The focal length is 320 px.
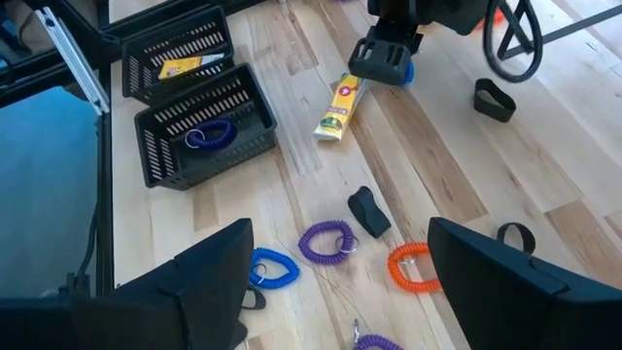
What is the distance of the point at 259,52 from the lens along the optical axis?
47.3 centimetres

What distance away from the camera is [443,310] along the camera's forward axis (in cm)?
28.2

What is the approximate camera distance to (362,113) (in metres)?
0.39

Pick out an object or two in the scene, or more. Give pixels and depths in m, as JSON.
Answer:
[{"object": "tray", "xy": [186, 49], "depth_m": 0.487}, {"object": "black clip", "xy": [368, 210], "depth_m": 0.307}]

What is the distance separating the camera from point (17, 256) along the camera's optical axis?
4.688 feet

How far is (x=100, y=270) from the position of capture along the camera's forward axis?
36.0 centimetres

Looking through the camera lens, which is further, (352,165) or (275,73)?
(275,73)

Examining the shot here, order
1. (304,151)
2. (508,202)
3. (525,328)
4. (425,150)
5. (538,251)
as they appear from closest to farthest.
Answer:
(525,328) → (538,251) → (508,202) → (425,150) → (304,151)

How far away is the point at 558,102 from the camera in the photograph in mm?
347

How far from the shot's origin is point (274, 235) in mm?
343

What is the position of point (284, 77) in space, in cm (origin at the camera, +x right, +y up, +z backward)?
(-4.6, 13.8, -44.1)

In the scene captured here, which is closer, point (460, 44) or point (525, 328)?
point (525, 328)

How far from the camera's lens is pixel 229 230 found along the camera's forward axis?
92mm

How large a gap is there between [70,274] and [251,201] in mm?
197

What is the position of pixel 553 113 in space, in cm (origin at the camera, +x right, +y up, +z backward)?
(26.0, 6.9, -34.3)

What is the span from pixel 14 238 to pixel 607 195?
210.3 cm

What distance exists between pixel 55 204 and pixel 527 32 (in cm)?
192.9

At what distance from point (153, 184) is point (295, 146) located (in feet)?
0.54
